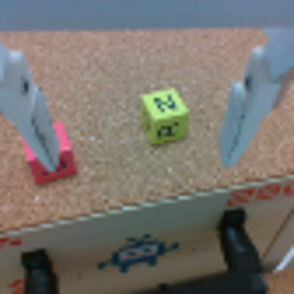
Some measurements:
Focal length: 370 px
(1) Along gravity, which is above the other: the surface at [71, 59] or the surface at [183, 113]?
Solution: the surface at [183, 113]
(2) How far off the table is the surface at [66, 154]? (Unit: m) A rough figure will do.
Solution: 0.03 meters
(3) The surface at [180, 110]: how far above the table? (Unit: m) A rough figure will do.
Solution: 0.03 meters
